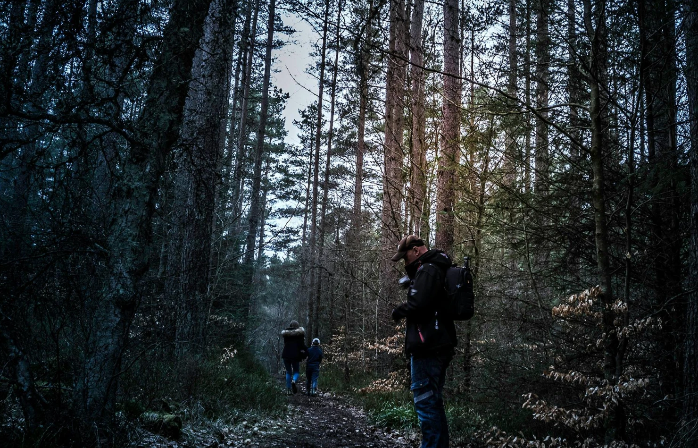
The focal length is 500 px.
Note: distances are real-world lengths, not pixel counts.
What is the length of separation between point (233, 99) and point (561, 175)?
17.8 meters

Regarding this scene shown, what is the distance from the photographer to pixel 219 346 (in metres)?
14.9

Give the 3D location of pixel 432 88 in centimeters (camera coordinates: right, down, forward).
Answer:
(148, -235, 868)

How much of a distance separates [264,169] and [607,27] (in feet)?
92.3

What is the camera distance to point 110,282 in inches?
163

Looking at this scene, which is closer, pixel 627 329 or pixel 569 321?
pixel 627 329

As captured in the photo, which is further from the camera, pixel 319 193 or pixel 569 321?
pixel 319 193

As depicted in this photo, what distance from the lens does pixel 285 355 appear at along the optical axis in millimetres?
15153

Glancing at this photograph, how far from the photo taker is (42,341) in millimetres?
4953

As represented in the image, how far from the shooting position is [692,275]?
5011mm

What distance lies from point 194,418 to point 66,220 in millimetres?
3343

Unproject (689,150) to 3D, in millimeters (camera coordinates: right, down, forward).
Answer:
(3904, -856, 5264)

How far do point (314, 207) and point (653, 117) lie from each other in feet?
61.0

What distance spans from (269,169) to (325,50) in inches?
946

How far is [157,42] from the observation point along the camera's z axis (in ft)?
14.7

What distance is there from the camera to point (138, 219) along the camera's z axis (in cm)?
422

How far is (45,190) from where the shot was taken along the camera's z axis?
4675 millimetres

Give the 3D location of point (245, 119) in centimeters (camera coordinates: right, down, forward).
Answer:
(-423, -436, 2233)

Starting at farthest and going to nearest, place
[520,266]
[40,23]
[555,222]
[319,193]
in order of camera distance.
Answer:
[319,193], [520,266], [555,222], [40,23]

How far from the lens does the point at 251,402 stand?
9.13 m

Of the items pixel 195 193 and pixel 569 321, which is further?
pixel 195 193

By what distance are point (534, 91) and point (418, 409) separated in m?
4.94

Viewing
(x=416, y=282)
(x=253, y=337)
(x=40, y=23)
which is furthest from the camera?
(x=253, y=337)
